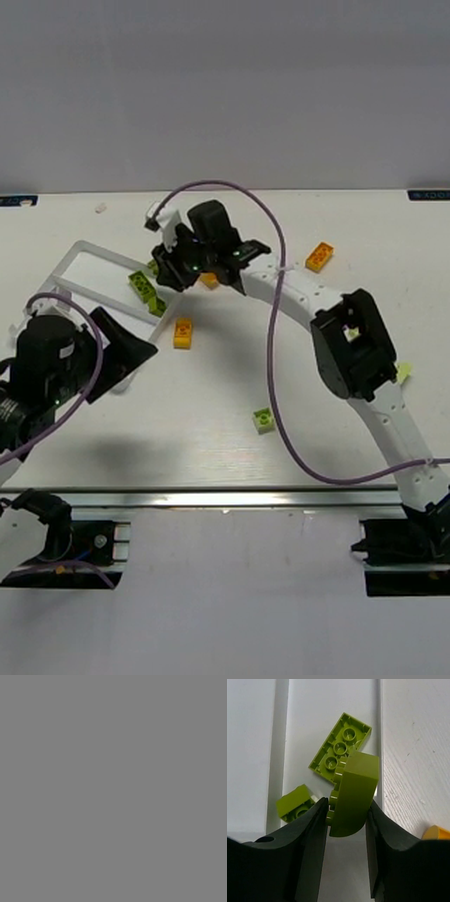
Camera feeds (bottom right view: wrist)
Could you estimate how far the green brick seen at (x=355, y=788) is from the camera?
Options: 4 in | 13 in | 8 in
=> 4 in
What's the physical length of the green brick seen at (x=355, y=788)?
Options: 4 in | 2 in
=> 2 in
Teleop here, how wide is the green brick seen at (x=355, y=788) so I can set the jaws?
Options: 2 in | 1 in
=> 1 in
